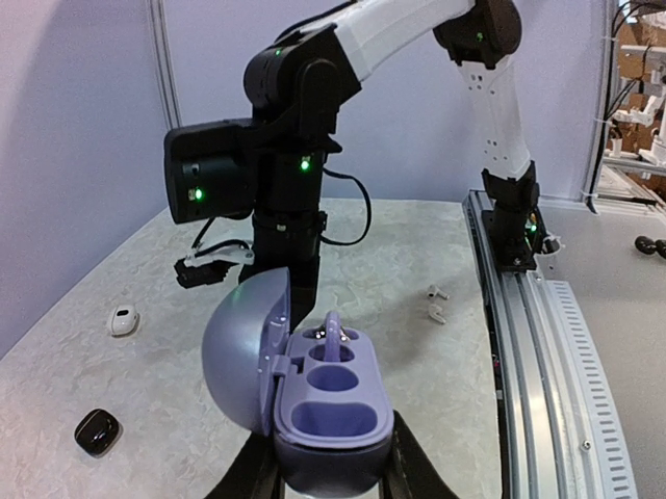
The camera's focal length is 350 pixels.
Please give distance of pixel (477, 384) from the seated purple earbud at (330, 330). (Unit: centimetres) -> Approximately 31.2 cm
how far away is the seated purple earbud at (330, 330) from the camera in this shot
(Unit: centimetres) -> Approximately 10.0 cm
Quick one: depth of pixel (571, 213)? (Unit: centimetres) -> Approximately 64.5 cm
